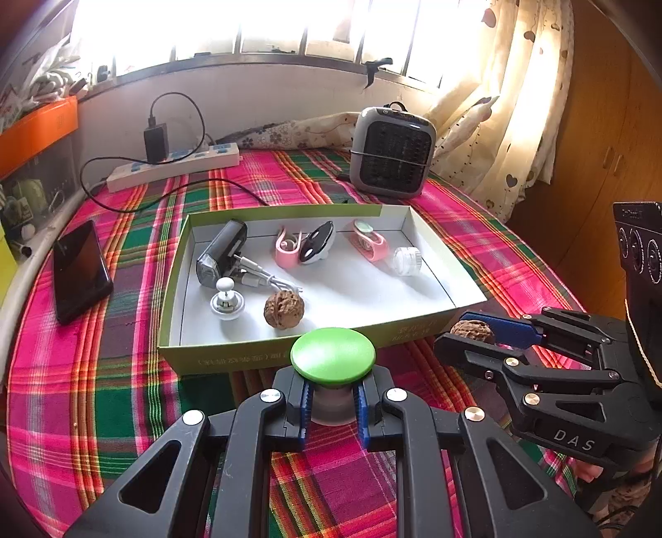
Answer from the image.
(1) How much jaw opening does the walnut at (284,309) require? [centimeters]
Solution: roughly 2.8 cm
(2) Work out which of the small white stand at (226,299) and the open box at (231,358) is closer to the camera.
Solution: Pretty sure it's the open box.
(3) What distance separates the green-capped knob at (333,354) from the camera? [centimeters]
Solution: It's about 9.5 cm away.
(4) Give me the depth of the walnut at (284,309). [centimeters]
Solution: Roughly 16.4 cm.
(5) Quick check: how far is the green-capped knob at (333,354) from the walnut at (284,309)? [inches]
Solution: ~3.0 in
